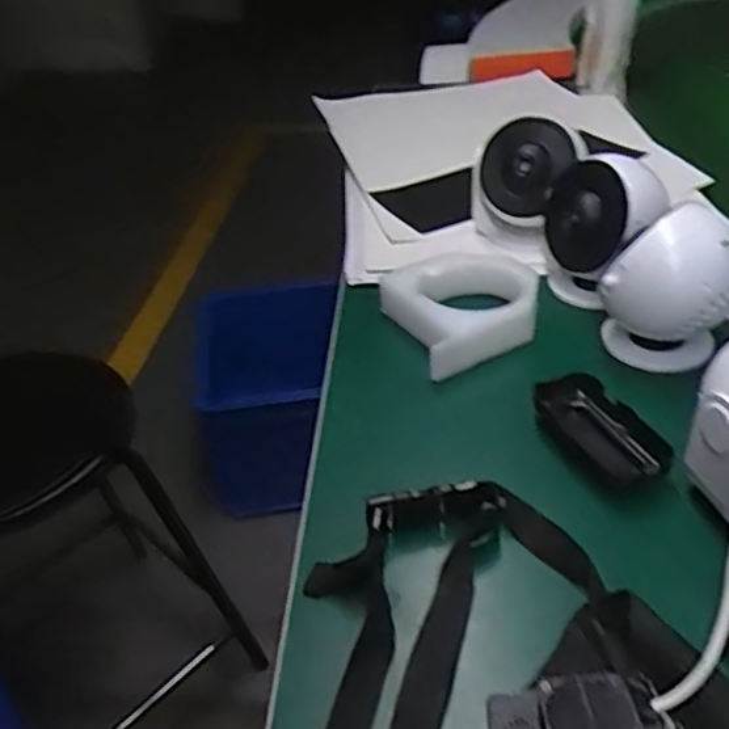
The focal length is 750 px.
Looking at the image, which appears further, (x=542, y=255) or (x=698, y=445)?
(x=542, y=255)

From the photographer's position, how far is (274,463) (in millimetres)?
1510

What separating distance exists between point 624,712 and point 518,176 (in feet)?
1.780

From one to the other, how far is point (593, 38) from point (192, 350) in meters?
0.996

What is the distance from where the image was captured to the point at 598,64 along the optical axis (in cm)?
115.0

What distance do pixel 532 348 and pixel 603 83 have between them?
68.8 cm

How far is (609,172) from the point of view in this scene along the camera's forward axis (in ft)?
2.134

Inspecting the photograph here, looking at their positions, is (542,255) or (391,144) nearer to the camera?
(542,255)

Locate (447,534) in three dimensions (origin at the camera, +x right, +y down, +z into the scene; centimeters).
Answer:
(5.4, 10.9, 48.3)

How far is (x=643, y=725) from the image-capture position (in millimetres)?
332

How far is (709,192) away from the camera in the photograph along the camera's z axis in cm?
84.3

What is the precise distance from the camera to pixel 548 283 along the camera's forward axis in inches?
28.61

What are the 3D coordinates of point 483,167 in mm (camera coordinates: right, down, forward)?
(123, -205, 780)

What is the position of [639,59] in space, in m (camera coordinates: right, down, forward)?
(0.691, -0.767, 1.888)

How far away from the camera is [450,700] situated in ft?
1.282

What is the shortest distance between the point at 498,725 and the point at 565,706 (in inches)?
1.29

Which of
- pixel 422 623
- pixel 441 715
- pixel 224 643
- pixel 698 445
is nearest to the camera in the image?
pixel 441 715

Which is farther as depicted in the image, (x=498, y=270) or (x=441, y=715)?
(x=498, y=270)

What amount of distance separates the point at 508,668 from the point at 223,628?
83.4 cm

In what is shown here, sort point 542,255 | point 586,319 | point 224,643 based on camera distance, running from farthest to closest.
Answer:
point 224,643 > point 542,255 > point 586,319

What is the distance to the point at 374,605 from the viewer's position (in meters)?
0.438

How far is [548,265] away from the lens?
0.747 metres

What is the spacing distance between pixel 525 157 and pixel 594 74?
518mm
